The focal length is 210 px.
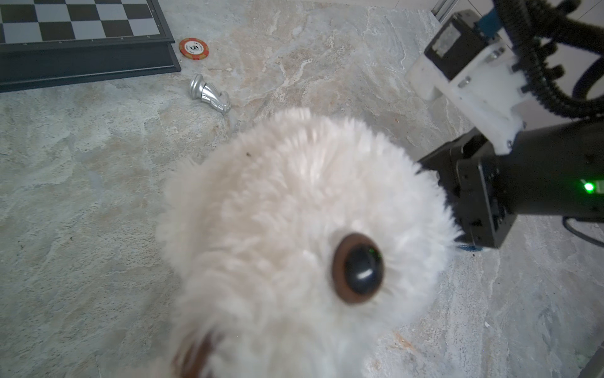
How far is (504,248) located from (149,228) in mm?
487

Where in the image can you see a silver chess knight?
(209,93)

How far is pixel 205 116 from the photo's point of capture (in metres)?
0.276

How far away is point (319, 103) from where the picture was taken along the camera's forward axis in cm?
33.8

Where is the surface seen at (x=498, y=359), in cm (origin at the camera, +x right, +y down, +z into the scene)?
(25.4, 17.9, 25.6)

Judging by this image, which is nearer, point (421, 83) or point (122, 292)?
point (421, 83)

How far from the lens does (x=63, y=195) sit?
8.06 inches

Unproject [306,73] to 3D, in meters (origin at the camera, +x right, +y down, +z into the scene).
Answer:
(0.024, -0.201, 0.356)

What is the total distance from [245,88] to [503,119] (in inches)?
11.40

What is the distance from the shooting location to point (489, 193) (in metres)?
0.146

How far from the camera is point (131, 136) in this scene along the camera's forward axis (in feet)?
0.795

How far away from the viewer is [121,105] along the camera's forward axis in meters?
0.253

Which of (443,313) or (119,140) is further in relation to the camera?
(443,313)

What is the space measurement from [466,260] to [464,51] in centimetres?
26.8

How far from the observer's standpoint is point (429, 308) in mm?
258

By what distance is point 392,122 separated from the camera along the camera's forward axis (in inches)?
14.41

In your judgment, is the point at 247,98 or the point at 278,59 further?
the point at 278,59

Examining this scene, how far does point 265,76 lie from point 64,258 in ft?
1.033
